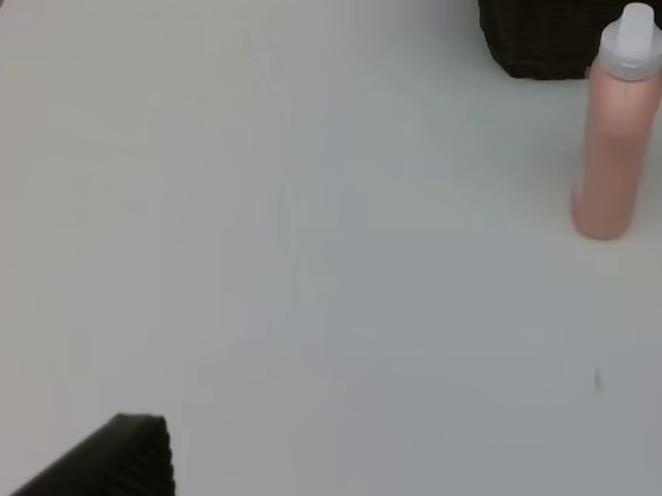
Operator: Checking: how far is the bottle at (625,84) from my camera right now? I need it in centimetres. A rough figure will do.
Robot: about 40 centimetres
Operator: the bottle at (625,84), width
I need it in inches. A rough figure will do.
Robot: about 1 inch
